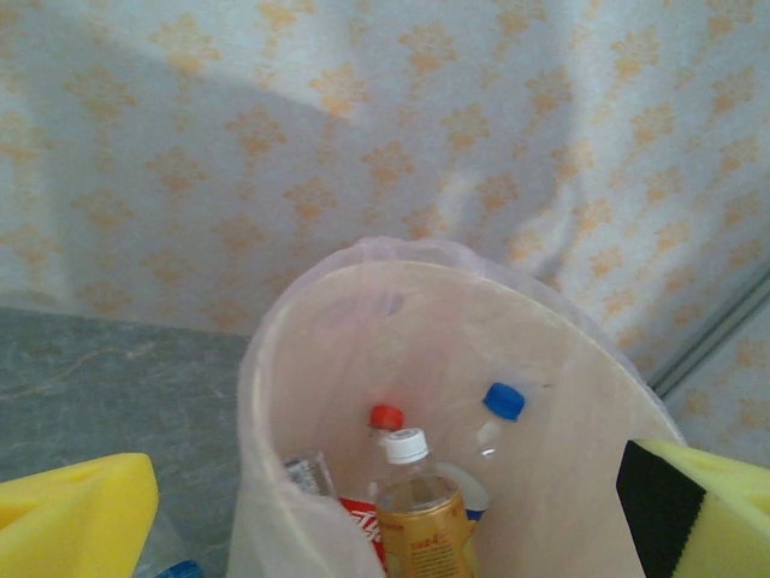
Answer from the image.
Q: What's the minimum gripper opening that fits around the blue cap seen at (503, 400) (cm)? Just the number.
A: 2.9
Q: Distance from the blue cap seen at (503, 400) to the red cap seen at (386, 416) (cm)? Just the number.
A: 10.5
